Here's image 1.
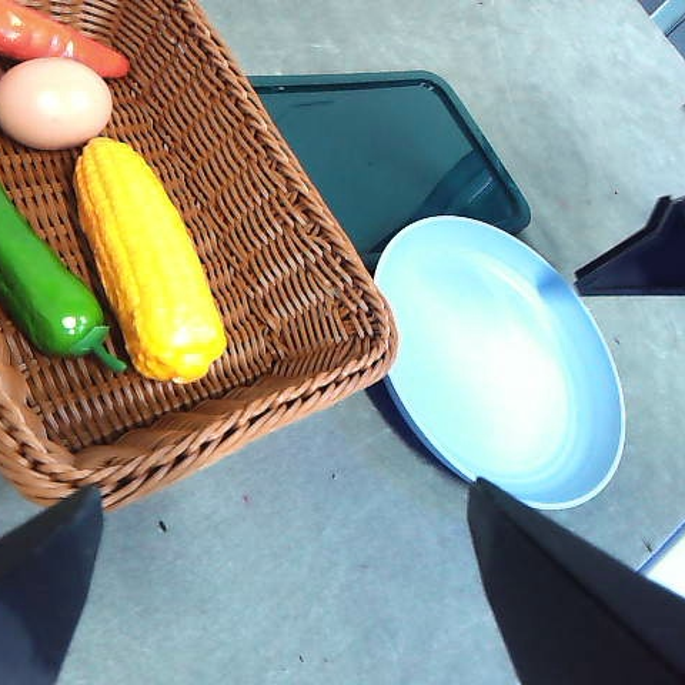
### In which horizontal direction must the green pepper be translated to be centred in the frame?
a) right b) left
a)

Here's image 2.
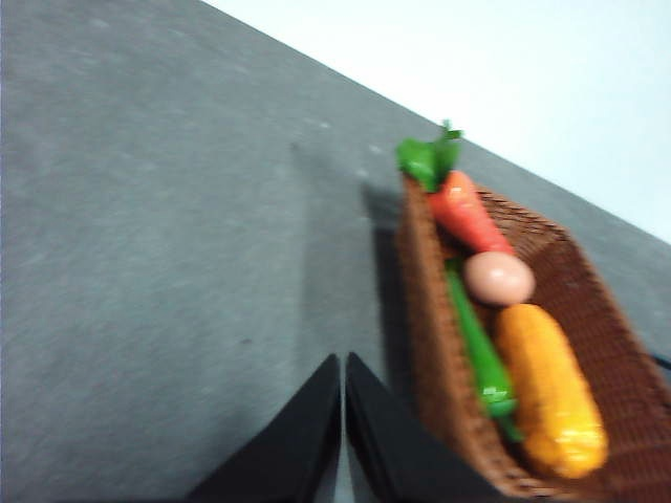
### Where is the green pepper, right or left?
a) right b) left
a)

